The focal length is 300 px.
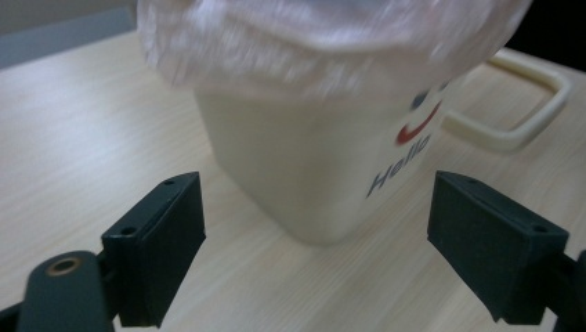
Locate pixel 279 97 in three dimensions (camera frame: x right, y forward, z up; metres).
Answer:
(-0.005, 0.123, 0.028)

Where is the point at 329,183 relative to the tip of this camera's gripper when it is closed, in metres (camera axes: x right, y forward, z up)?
(0.009, 0.042, -0.003)

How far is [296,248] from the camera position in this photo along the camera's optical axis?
0.673 feet

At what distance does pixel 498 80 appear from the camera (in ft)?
1.14

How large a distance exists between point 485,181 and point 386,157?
0.14 metres

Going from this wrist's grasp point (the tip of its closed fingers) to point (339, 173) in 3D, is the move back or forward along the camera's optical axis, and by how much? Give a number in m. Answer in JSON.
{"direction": "forward", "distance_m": 0.037}

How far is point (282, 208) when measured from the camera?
197 mm

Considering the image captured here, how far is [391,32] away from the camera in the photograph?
0.10m

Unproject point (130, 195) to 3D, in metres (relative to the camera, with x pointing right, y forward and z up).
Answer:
(-0.127, 0.235, -0.024)

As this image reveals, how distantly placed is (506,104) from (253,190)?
289 mm

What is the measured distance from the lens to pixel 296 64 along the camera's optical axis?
0.11m

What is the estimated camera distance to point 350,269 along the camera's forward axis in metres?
0.20

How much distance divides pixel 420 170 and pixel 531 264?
0.653 feet

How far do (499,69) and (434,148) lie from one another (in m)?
0.19

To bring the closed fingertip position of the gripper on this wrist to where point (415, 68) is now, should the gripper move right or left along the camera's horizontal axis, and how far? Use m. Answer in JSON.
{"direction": "right", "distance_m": 0.037}

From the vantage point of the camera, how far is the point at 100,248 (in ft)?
0.67

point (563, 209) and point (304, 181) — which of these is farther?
point (563, 209)

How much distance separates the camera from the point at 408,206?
228 millimetres

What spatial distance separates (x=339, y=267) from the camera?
196 mm

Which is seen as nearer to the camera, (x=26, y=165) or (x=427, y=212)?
(x=427, y=212)

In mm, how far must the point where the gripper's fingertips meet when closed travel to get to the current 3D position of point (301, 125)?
31

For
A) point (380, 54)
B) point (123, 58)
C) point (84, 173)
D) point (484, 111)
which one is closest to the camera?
point (380, 54)

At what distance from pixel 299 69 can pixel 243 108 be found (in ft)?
0.19

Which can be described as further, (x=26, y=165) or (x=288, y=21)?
(x=26, y=165)

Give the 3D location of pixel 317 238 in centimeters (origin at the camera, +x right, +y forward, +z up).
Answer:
(1.7, 19.9, -4.9)

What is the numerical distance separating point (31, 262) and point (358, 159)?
0.22 metres

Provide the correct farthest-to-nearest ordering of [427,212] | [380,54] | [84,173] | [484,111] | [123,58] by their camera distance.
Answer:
[123,58] → [484,111] → [84,173] → [427,212] → [380,54]
